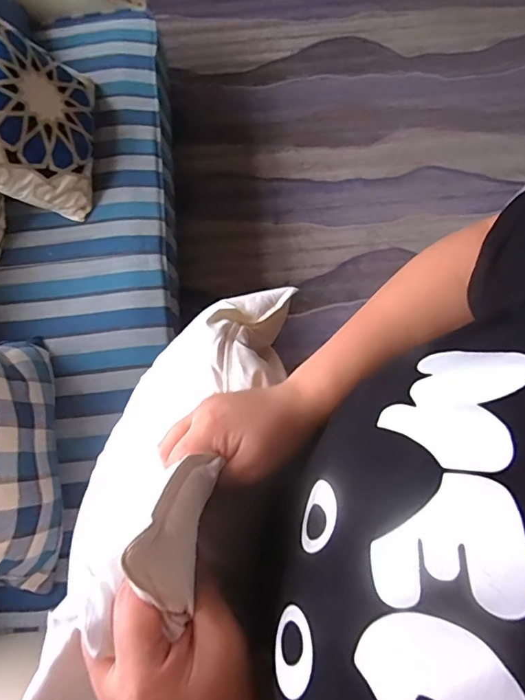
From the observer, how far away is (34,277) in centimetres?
113.3

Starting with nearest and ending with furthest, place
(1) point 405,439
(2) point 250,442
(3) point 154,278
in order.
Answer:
(1) point 405,439 < (2) point 250,442 < (3) point 154,278

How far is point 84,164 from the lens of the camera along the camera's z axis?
43.08 inches

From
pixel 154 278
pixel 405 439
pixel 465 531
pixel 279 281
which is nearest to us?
pixel 465 531

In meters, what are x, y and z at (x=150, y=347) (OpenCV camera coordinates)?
(-0.259, -0.008, 1.073)

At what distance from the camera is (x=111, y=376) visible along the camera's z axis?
1.050 meters

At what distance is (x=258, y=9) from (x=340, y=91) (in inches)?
23.76

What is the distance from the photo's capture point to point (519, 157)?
1.779 metres

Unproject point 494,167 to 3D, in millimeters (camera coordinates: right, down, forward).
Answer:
(875, -695, 1767)

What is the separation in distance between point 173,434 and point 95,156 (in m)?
1.047

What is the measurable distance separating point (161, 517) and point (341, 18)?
2.339 metres

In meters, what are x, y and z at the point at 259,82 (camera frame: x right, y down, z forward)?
(-0.013, -1.114, 1.880)

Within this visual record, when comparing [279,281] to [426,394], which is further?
[279,281]

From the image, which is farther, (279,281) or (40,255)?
(279,281)

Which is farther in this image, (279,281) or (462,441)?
(279,281)

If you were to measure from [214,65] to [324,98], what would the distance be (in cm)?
46.0

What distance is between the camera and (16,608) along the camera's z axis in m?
0.944

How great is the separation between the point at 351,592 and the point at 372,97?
2010mm

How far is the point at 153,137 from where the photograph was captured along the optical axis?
3.965 feet

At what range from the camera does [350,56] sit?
1.901 meters

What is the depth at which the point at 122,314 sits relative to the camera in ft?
3.552

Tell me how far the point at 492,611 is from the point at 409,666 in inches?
1.63

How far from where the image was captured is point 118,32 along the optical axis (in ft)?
4.154
